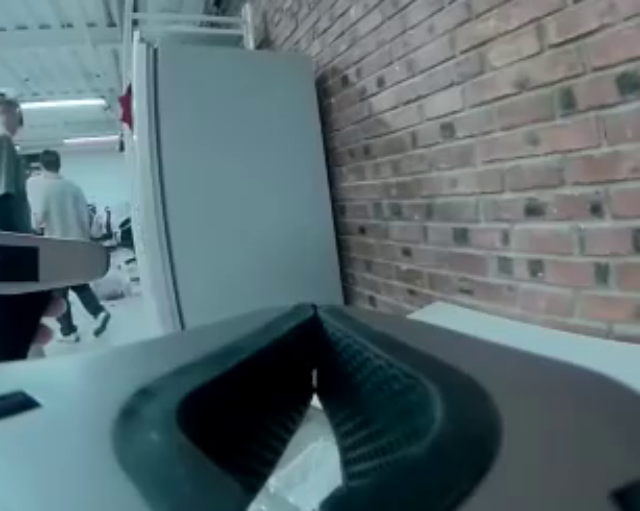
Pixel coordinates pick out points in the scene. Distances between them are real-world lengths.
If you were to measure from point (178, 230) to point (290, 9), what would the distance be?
39.13 inches

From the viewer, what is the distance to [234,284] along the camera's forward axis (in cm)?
85.3

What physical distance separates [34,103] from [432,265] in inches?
191.06

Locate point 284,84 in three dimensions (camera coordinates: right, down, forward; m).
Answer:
(-0.107, -0.501, 0.834)

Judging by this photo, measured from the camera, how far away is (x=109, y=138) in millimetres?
3614

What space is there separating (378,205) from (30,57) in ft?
13.541

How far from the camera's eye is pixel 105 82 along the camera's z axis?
10.411 feet

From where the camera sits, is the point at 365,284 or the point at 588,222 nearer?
the point at 588,222

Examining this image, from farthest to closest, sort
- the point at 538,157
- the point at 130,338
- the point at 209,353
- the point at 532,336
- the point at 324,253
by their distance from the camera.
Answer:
the point at 130,338
the point at 324,253
the point at 532,336
the point at 538,157
the point at 209,353

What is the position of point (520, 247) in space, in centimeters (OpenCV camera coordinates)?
(37.8, 0.3, 55.5)

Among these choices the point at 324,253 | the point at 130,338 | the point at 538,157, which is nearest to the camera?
the point at 538,157

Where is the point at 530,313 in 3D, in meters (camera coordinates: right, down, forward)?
(0.403, 0.134, 0.573)

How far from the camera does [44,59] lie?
2370 millimetres

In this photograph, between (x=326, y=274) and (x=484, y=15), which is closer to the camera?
(x=484, y=15)

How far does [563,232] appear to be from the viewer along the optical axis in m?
0.474

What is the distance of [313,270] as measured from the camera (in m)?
0.976

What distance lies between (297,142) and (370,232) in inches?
13.72

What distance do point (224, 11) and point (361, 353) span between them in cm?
255.8

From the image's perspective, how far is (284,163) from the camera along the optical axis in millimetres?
875

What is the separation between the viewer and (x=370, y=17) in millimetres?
684

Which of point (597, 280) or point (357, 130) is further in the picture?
point (357, 130)

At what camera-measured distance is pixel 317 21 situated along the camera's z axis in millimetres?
885

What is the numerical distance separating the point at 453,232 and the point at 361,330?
65.5cm
